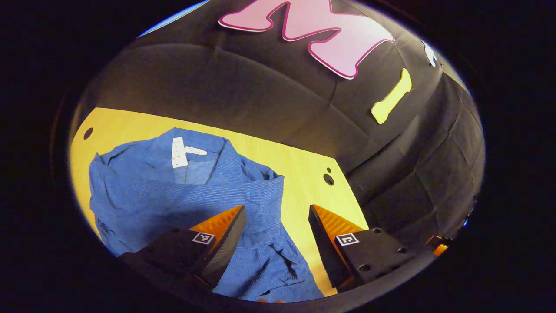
**What's the depth to point (x=256, y=75)?**
9.6 inches.

**Give me the range from the camera to point (x=355, y=89).**
10.8 inches.

**When you look at this picture and think about how far things are from the camera, which would you say is nearer, point (x=296, y=128) or point (x=250, y=218)?**
Point (x=250, y=218).

